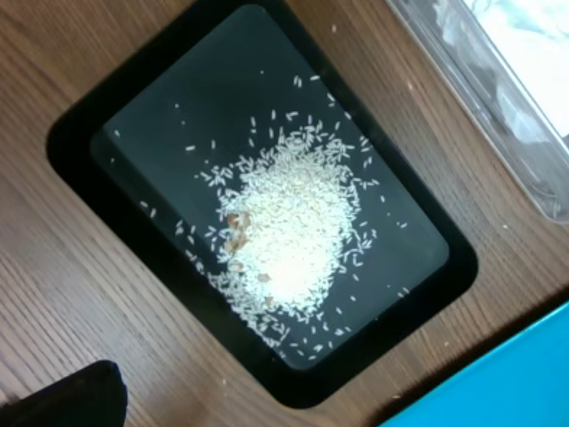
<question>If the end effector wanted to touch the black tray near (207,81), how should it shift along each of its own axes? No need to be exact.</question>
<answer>106 mm left, 14 mm up and 281 mm forward</answer>
